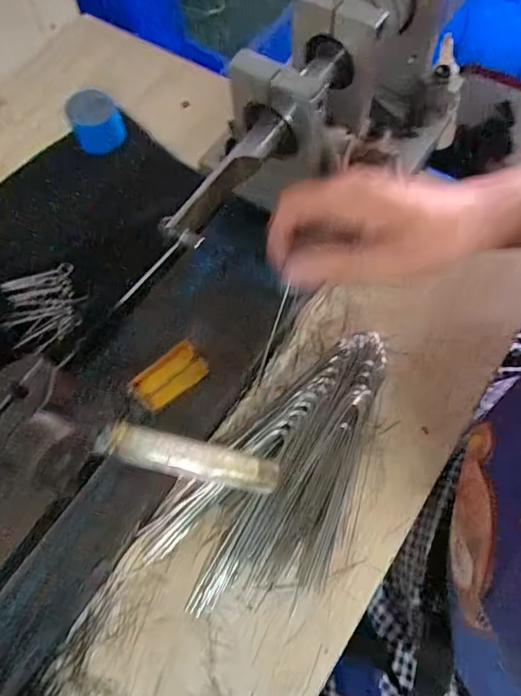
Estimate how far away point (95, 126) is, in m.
0.458
